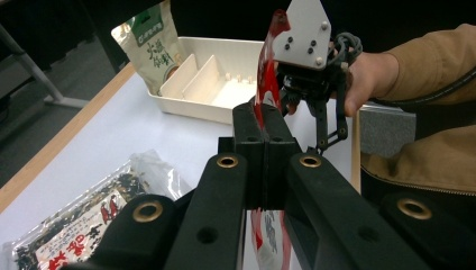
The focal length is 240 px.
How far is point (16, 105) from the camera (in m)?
1.779
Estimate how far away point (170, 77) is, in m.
0.481
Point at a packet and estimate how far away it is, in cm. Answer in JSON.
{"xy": [146, 36], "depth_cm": 42.7}
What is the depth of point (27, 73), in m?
1.544
